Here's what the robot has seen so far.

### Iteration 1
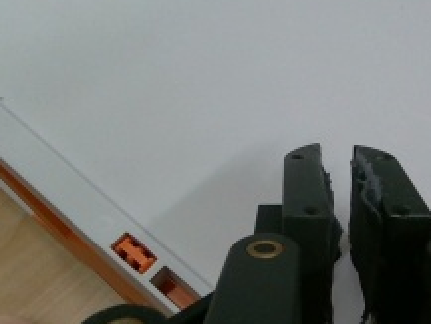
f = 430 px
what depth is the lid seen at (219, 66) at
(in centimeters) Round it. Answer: 12
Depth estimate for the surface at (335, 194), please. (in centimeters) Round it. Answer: 10
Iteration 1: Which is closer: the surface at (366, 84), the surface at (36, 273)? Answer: surface at (366, 84)
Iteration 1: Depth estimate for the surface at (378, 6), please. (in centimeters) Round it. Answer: 14

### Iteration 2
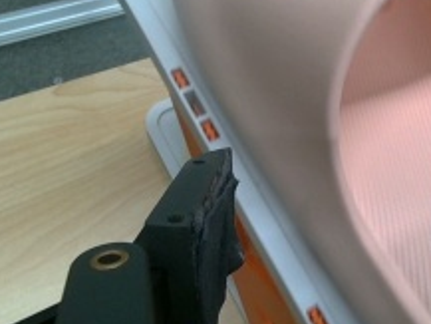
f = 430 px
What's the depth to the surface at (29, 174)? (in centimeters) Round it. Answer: 35

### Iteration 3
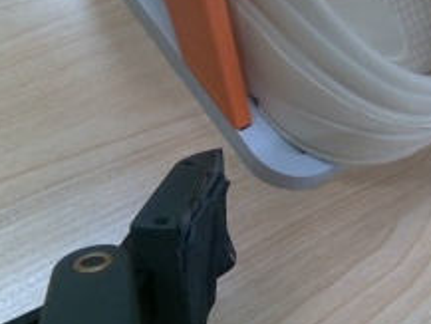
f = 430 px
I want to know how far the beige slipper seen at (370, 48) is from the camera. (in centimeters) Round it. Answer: 12
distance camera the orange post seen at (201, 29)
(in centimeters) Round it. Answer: 15
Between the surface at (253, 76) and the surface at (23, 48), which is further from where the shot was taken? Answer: surface at (23, 48)
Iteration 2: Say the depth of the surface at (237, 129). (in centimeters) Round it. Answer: 17
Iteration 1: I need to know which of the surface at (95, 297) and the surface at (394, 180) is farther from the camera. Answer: surface at (95, 297)
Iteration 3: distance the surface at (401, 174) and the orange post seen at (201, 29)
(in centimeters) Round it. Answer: 10
